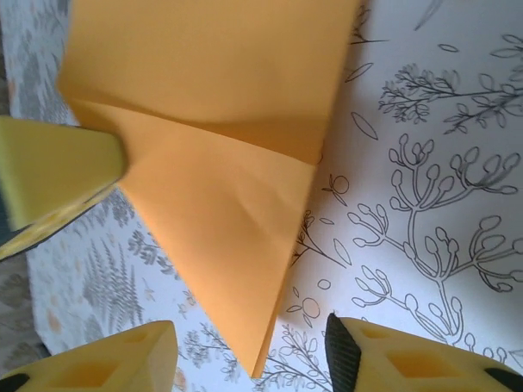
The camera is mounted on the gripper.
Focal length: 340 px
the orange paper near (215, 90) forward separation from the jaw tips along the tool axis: 5.3 centimetres
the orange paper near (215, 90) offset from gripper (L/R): 1.3 centimetres to the left
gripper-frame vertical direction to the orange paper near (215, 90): up
